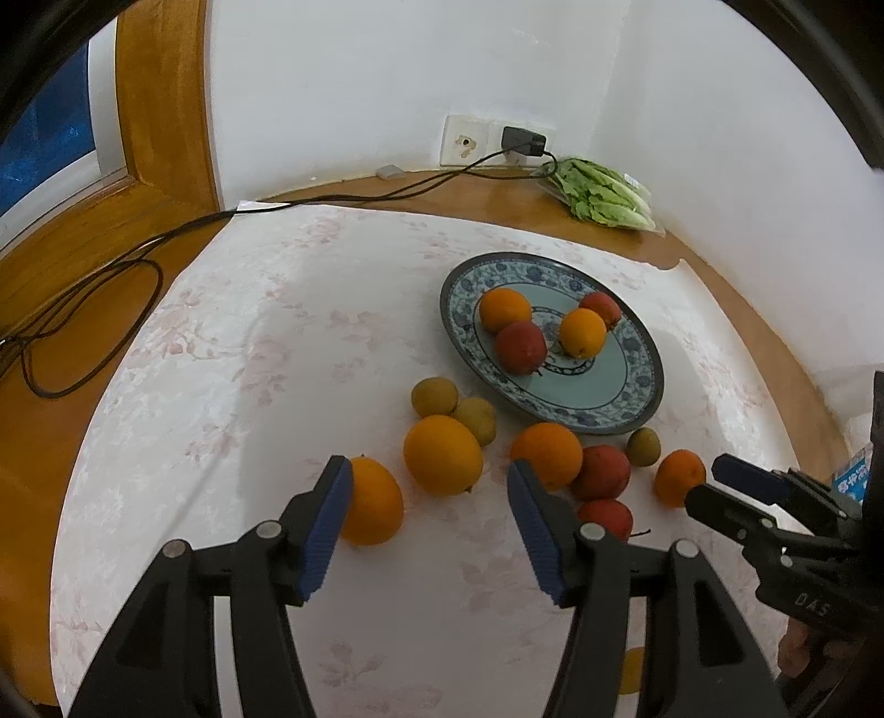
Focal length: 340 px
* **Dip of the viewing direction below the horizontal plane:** 47 deg
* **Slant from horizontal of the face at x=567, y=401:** 7 deg
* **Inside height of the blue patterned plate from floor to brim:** 0.014 metres
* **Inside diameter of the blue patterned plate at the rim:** 0.164 metres
